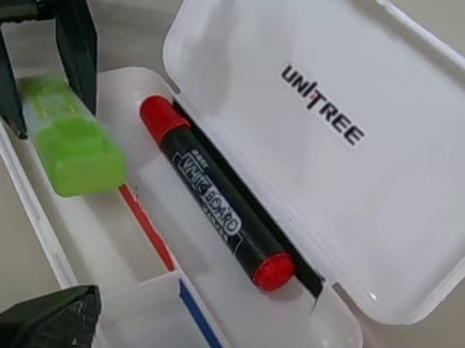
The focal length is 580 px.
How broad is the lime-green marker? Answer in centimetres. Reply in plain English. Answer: Something like 3.0 centimetres.
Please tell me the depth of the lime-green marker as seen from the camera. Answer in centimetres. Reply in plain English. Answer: 23.9 centimetres or so.
